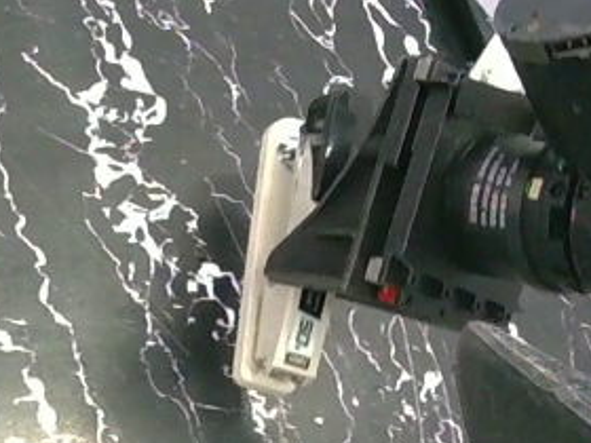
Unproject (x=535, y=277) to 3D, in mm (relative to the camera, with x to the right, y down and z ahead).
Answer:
(83, 20, 295)

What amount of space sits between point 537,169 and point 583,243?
0.103 feet

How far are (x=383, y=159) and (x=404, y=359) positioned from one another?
21.2cm

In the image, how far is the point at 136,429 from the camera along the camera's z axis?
0.420 meters

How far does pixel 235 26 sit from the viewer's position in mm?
558

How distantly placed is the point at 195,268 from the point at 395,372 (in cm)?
13.7

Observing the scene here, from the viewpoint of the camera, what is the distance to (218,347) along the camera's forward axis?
18.07 inches

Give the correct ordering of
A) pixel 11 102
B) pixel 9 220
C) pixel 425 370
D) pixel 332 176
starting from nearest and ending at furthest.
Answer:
pixel 332 176 < pixel 9 220 < pixel 11 102 < pixel 425 370

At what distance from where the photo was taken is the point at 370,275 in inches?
12.69

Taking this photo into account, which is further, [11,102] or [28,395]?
[11,102]

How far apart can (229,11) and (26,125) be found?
17.0cm

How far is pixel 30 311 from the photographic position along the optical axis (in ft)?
1.380

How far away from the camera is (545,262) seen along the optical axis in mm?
286

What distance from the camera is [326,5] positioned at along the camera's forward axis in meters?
0.603

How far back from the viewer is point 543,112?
0.792 feet

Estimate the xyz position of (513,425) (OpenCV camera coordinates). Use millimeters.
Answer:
(33, 31, 127)

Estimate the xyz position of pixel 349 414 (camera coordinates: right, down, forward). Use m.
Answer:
(0.030, 0.111, 0.477)

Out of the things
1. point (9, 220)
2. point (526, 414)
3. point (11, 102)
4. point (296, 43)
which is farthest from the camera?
point (296, 43)

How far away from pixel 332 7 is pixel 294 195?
9.07 inches

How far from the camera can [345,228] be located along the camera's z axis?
1.159 feet

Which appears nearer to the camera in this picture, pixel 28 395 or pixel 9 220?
pixel 28 395

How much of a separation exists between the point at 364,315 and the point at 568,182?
247 millimetres
